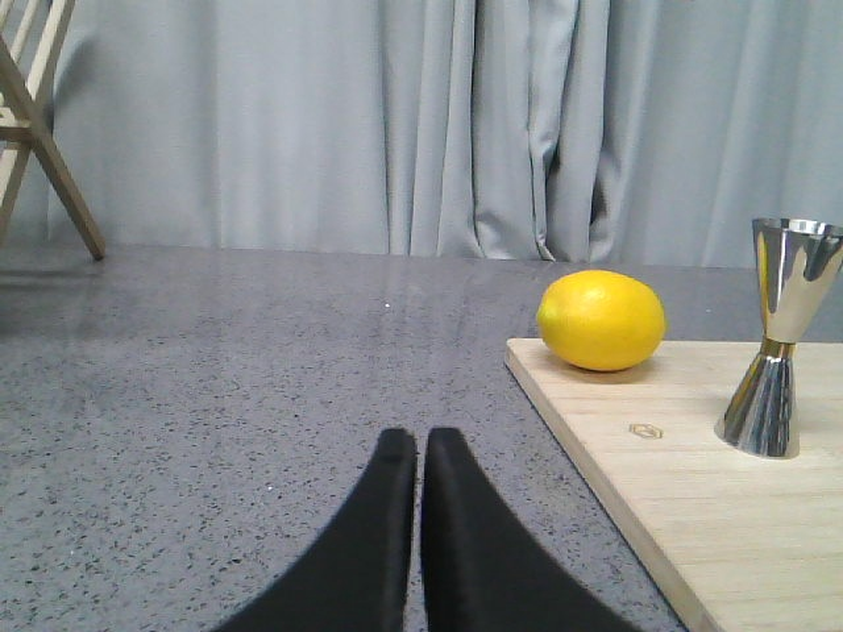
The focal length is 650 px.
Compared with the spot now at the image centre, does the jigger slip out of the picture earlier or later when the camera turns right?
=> Later.
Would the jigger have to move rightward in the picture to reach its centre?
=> No.
